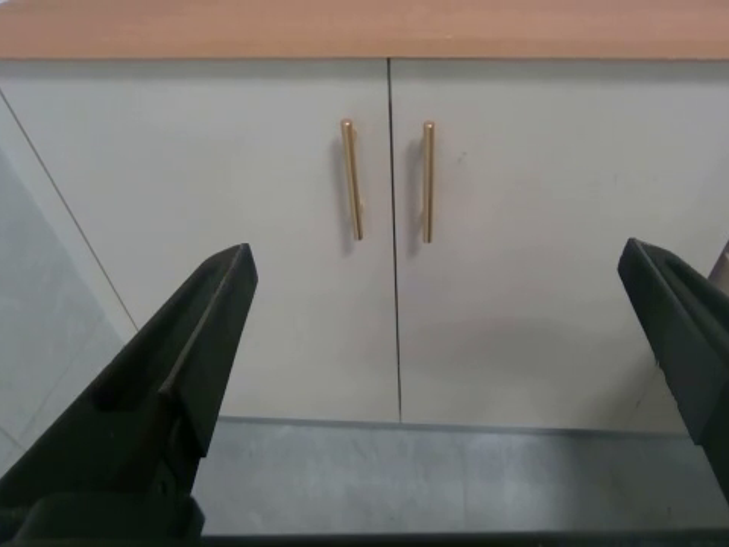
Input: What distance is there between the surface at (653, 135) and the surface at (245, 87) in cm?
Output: about 42cm
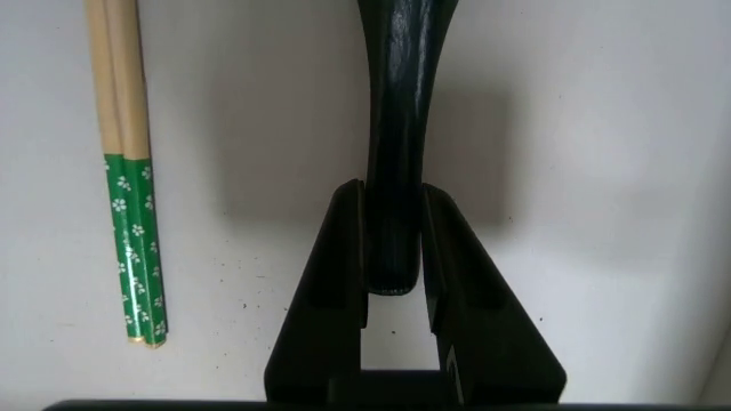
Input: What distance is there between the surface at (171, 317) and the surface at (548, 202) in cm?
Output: about 17cm
